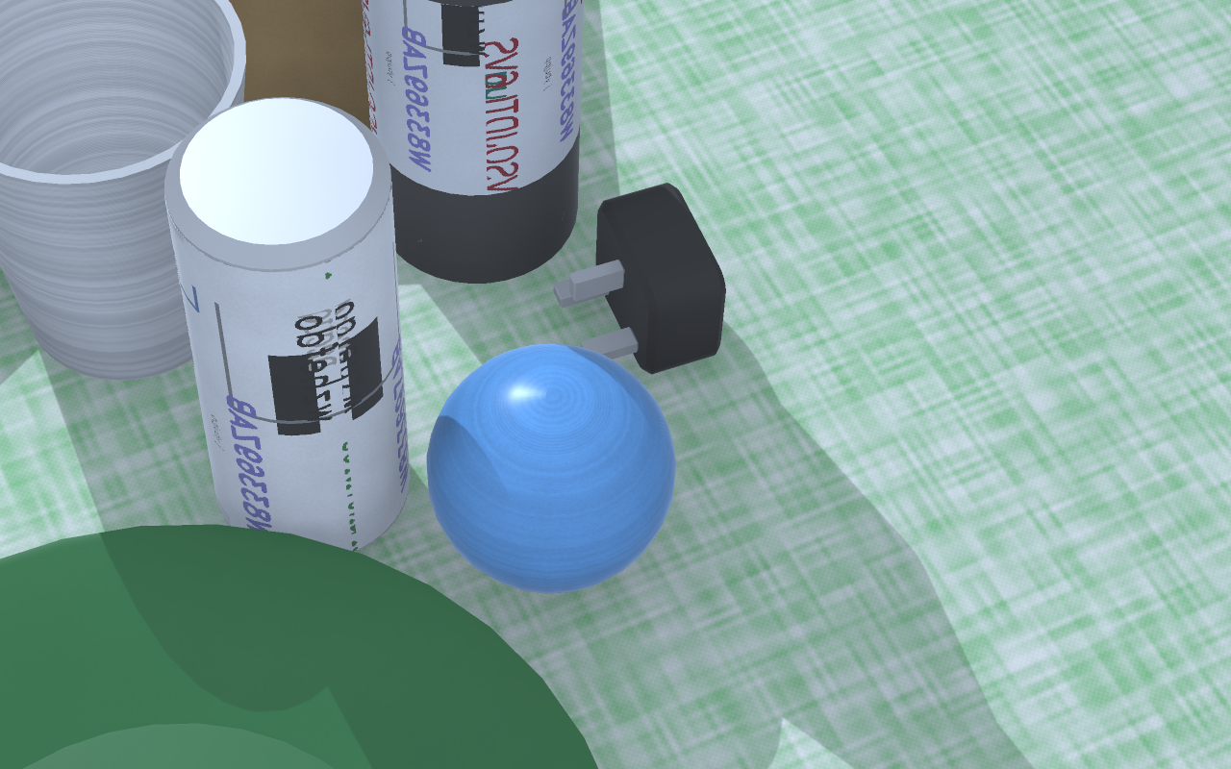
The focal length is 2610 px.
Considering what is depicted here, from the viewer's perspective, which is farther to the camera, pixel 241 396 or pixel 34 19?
pixel 34 19

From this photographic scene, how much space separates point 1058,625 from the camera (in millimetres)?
698

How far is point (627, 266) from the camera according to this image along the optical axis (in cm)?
72.3

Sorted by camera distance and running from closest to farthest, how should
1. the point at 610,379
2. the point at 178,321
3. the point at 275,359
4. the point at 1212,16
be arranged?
the point at 275,359 → the point at 610,379 → the point at 178,321 → the point at 1212,16

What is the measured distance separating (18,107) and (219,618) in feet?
0.513

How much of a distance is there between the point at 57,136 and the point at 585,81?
167mm

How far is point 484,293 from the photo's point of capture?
75.9 centimetres

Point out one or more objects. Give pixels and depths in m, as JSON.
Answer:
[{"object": "can", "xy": [293, 317], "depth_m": 0.612}, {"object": "cup", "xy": [96, 119], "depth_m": 0.737}]

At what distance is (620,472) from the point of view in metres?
0.657

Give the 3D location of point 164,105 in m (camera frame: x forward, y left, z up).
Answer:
(0.731, 0.126, 0.078)

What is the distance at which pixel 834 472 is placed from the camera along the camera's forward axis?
72.5 centimetres

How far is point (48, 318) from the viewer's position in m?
0.714

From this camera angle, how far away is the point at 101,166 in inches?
29.51

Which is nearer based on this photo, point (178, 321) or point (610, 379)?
point (610, 379)

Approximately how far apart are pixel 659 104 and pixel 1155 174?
0.501 ft

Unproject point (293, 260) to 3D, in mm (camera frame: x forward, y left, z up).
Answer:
(597, 74, 29)

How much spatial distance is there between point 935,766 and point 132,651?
20.9cm

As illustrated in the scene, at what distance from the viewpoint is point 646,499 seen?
66.4cm
